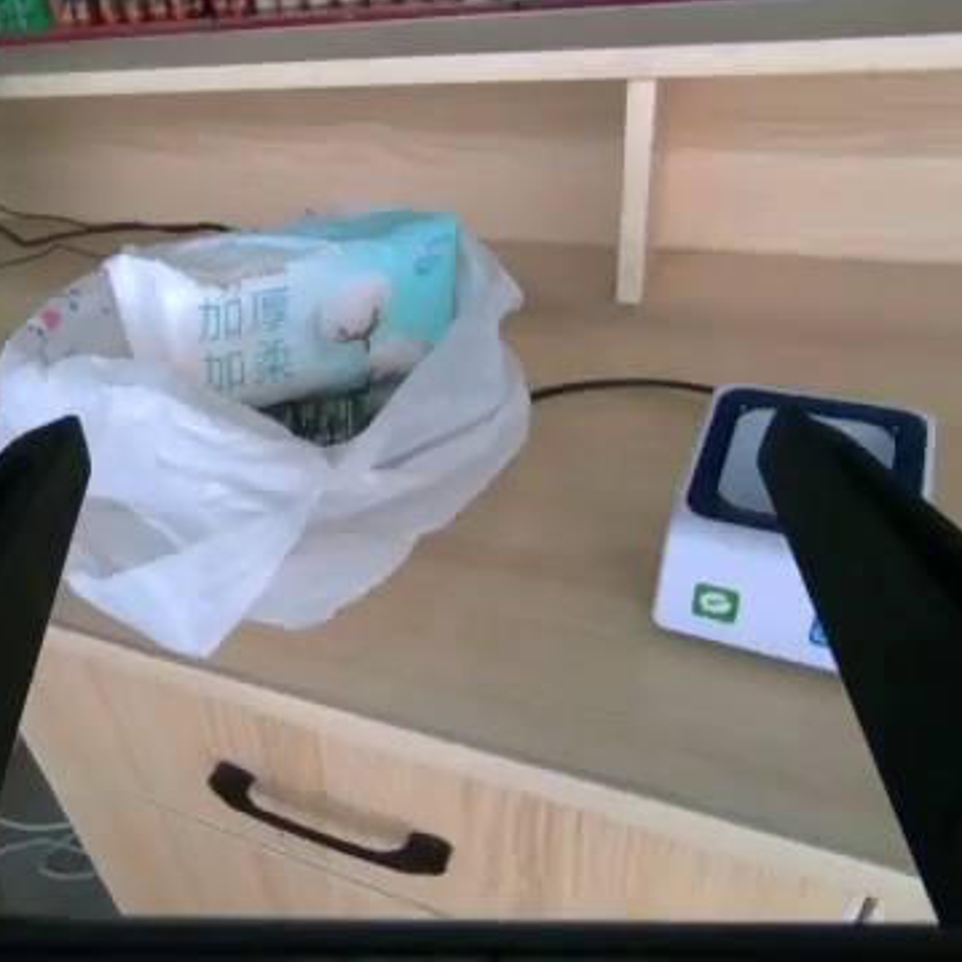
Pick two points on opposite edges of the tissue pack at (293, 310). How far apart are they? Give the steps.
Real span: about 9.4 cm
Edge pixels: (282, 232), (307, 397)
Apparent span = sqrt((307 - 282)^2 + (397 - 232)^2) = 167 px
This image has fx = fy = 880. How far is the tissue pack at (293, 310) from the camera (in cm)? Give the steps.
Distance from the camera = focal length * real span / apparent span = 880 * 9.4 / 167 = 49.5 cm
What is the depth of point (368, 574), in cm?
35.9
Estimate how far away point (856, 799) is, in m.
0.319
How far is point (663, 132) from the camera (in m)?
0.629
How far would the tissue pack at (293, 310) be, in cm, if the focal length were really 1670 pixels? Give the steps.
Distance from the camera = focal length * real span / apparent span = 1670 * 9.4 / 167 = 94.0 cm
